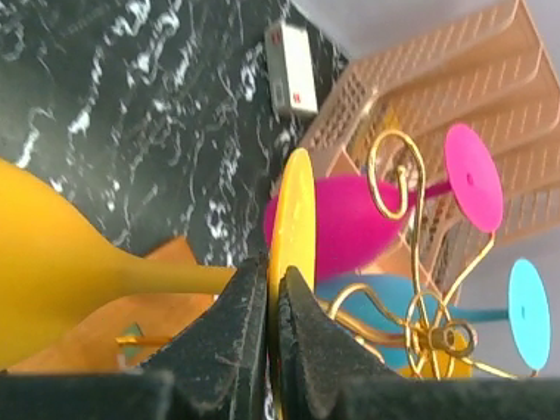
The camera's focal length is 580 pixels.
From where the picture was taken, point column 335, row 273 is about 46 cm away.
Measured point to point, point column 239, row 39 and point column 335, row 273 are 40 cm apart.
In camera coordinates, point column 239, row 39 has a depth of 74 cm.
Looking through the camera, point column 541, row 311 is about 41 cm away.
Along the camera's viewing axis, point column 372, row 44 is 92 cm out.
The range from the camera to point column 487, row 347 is 97 cm.
